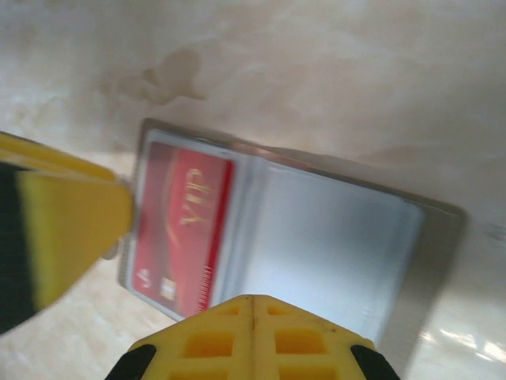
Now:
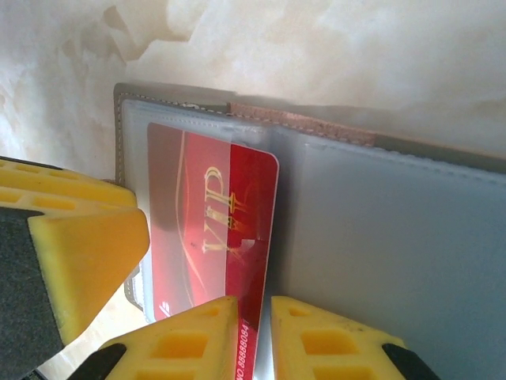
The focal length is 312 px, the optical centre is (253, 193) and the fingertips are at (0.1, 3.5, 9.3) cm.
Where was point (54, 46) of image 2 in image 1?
[91, 85]
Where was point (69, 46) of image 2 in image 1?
[105, 87]
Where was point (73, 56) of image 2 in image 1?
[108, 95]
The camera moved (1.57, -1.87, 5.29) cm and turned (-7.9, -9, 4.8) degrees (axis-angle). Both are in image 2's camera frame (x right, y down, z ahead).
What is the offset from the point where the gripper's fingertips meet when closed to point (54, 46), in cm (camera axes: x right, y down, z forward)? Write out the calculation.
In image 1: (91, 85)
Lens distortion: small
Without the rotation = (91, 85) rotated by (7.9, 9, -4.8) degrees = (132, 56)
Parallax in x = 132 - 54 = 78 px
Pixels from centre = 132 - 253 = -121 px
Depth = (focal length * move right - pixels from centre * move ahead) / parallax = (312 * 1.57 - (-121) * 5.29) / 78 = (489.84 - (-640.09)) / 78 = 1129.93 / 78 = 14.5 cm
Right of the camera = (x - centre x) * depth / focal length = (54 - 253) * 14.5 / 312 = -9.2 cm
Down from the camera = (y - centre y) * depth / focal length = (46 - 193) * 14.5 / 312 = -6.8 cm
From the fingertips = (right, down, depth) - fingertips = (-9.2, -6.8, 14.5) - (0.1, 3.5, 9.3) = (-9.3, -10.3, 5.2) cm
Between the fingers? no
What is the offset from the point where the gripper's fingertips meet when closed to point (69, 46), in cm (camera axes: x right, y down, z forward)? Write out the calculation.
In image 1: (105, 87)
Lens distortion: small
Without the rotation = (105, 87) rotated by (7.9, 9, -4.8) degrees = (145, 56)
Parallax in x = 145 - 69 = 76 px
Pixels from centre = 145 - 253 = -108 px
Depth = (focal length * move right - pixels from centre * move ahead) / parallax = (312 * 1.57 - (-108) * 5.29) / 76 = (489.84 - (-571.32)) / 76 = 1061.16 / 76 = 14.0 cm
Right of the camera = (x - centre x) * depth / focal length = (69 - 253) * 14.0 / 312 = -8.3 cm
Down from the camera = (y - centre y) * depth / focal length = (46 - 193) * 14.0 / 312 = -6.6 cm
From the fingertips = (right, down, depth) - fingertips = (-8.3, -6.6, 14.0) - (0.1, 3.5, 9.3) = (-8.4, -10.1, 4.7) cm
Between the fingers? no
